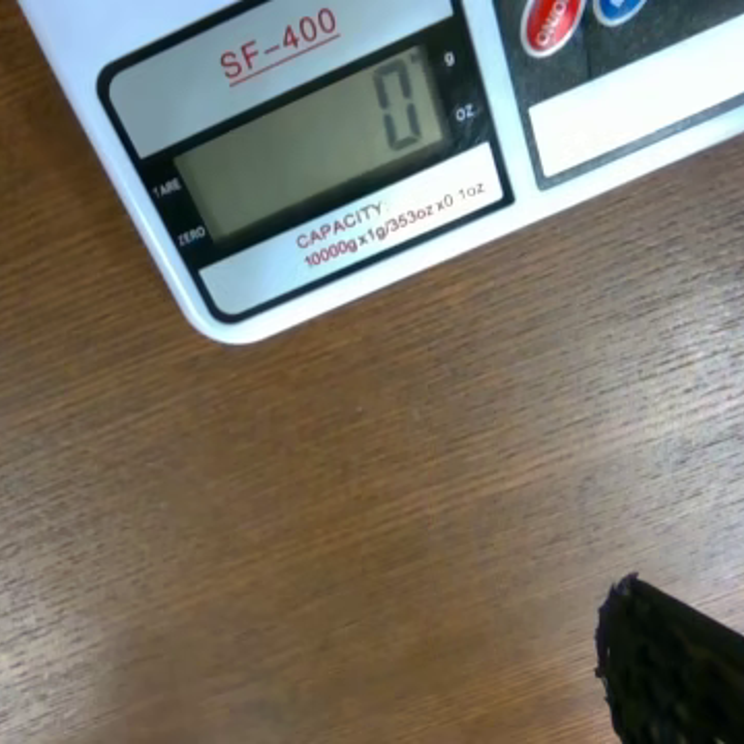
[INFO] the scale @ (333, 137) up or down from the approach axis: up
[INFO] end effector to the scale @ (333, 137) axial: 6.8 centimeters
